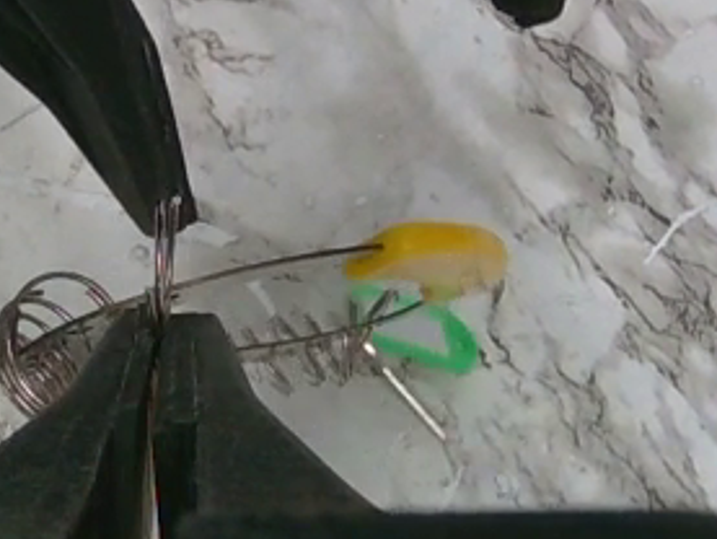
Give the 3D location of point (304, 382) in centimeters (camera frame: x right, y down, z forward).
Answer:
(-1.8, 3.5, 32.7)

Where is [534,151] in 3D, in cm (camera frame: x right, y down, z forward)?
(5.7, -3.9, 34.6)

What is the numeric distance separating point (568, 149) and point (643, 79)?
36 millimetres

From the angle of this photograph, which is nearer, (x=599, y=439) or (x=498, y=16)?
(x=599, y=439)

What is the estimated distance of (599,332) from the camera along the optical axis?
1.097 ft

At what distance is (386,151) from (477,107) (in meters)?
0.034

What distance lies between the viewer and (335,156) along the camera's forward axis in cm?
34.2

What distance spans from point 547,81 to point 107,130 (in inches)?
9.19

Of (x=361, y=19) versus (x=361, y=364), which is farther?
(x=361, y=19)

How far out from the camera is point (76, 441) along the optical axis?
0.302ft

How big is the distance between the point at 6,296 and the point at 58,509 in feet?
0.882

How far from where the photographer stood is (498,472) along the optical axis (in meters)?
0.324

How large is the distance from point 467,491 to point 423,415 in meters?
0.026

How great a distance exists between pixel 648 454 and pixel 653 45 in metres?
0.135

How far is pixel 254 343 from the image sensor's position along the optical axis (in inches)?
12.94

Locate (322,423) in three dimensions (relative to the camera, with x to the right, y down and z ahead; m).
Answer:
(-0.012, 0.048, 0.324)

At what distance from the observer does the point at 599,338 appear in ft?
1.096

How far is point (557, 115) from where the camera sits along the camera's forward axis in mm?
349

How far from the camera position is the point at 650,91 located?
0.352 meters

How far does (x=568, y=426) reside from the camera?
1.077 ft

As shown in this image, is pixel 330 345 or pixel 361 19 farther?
pixel 361 19
